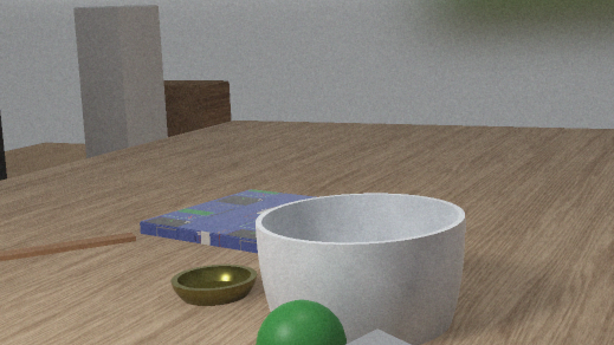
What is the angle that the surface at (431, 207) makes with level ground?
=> 89 degrees.
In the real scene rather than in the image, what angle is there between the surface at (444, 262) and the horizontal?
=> 86 degrees.
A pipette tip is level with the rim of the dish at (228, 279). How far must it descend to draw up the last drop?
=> 1.1 centimeters.
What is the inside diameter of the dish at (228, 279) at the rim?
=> 5.5 centimeters.
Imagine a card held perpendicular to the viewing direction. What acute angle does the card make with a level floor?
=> 79 degrees.
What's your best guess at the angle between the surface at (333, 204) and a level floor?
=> 89 degrees.
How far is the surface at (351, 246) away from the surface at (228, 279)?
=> 20.0 centimeters.
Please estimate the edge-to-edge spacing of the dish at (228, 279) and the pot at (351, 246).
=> 3.3 centimeters.
